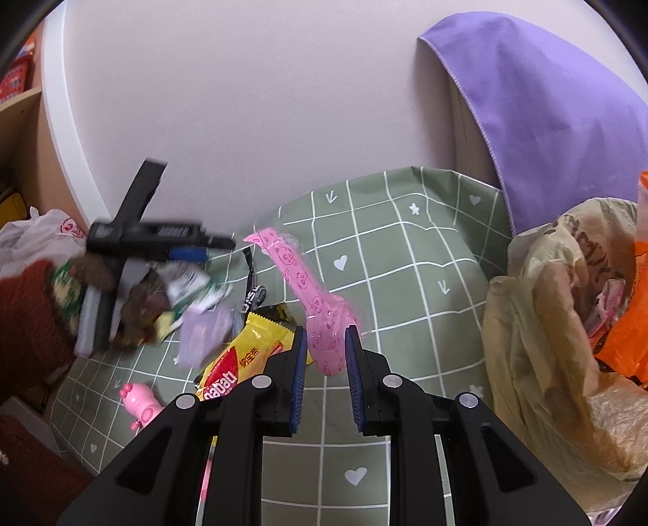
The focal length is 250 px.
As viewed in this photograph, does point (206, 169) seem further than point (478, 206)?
Yes

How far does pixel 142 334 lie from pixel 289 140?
1.004 ft

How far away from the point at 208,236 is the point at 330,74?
0.233 metres

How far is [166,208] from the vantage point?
1.178 ft

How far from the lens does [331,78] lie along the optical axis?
0.761 feet

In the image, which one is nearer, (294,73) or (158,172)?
(158,172)

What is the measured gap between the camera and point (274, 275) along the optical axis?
0.957 ft

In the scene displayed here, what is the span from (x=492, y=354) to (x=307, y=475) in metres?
0.159

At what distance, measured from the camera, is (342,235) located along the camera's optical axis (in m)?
0.266

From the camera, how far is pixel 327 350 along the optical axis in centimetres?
13.0

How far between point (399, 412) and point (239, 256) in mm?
311

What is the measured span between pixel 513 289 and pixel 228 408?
186mm

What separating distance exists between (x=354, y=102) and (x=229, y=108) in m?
0.159

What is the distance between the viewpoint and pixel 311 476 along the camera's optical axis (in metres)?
0.136

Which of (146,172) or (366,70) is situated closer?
(146,172)

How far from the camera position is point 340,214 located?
0.281 m

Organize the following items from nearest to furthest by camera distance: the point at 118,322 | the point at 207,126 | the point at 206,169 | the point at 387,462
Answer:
the point at 387,462 < the point at 118,322 < the point at 207,126 < the point at 206,169

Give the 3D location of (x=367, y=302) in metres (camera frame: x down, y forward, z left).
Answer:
(0.027, 0.229, -0.040)

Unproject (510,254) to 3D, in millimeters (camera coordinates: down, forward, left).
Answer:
(-14, 152, -141)

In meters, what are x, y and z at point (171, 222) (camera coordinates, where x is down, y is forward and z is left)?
(-0.048, 0.202, 0.143)

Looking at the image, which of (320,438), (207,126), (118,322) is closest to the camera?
(320,438)

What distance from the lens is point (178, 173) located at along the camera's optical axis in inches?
12.54

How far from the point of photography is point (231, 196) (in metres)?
0.343
